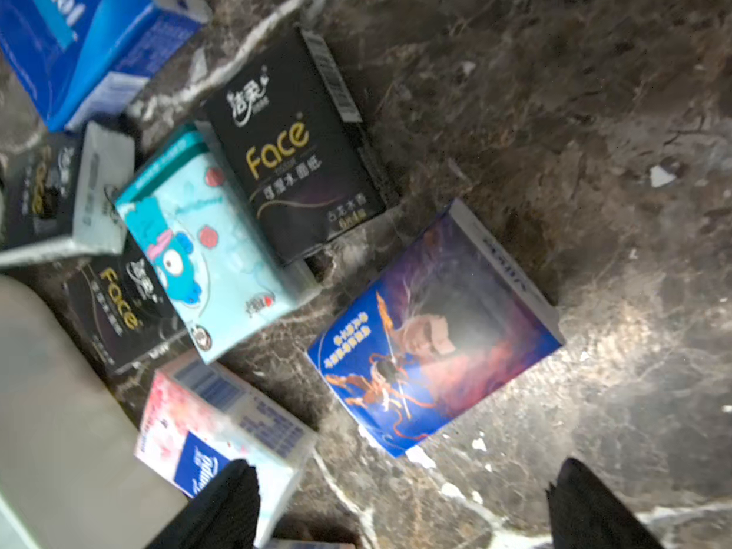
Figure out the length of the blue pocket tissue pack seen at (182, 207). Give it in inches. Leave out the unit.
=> 2.8
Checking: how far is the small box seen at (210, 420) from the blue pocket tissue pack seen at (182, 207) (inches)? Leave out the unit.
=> 3.4
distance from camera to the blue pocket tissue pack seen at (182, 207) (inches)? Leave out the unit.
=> 5.9
